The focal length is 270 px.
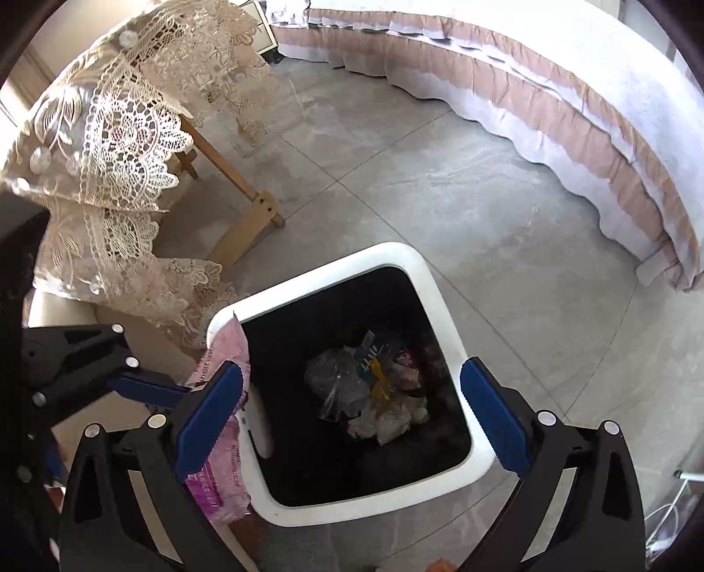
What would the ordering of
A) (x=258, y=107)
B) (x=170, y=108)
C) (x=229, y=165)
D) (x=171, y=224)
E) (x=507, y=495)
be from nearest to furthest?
(x=170, y=108), (x=507, y=495), (x=229, y=165), (x=258, y=107), (x=171, y=224)

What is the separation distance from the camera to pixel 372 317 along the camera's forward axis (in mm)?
345

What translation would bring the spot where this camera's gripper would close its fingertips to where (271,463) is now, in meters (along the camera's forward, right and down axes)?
(0.074, -0.074, 0.123)

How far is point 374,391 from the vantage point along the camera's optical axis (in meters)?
0.389

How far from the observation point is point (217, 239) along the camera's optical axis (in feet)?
2.053

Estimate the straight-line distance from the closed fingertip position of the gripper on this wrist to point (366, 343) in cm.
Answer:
27.1

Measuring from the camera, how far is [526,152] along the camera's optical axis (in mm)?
517

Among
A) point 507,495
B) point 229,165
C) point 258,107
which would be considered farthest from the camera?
point 258,107

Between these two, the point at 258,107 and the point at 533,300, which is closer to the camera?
the point at 533,300

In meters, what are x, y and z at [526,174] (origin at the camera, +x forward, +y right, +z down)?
(0.532, 0.439, -0.291)

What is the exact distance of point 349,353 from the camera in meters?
0.403

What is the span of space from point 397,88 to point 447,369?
3.062ft

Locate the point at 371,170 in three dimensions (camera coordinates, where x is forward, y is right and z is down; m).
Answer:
(0.618, 0.049, -0.292)

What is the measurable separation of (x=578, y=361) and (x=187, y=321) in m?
0.745

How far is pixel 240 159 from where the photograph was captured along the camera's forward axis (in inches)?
29.49

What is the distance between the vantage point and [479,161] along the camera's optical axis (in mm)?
570

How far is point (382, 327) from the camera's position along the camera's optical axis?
38.8 centimetres

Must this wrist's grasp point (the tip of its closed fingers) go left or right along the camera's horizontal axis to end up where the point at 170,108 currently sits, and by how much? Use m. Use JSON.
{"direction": "left", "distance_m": 0.145}

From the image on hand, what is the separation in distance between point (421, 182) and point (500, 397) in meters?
0.589

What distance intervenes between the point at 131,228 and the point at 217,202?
0.501 meters

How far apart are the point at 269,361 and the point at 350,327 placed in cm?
11.2

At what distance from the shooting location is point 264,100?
57.5 cm

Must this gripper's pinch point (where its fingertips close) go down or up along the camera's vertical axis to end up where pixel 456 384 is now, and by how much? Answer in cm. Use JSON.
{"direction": "down", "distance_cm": 3.1}

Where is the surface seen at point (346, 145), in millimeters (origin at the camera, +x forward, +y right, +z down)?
(668, -14, -395)

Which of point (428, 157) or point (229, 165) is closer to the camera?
point (229, 165)

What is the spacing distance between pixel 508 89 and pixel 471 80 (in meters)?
0.110

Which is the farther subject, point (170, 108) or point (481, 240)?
point (481, 240)
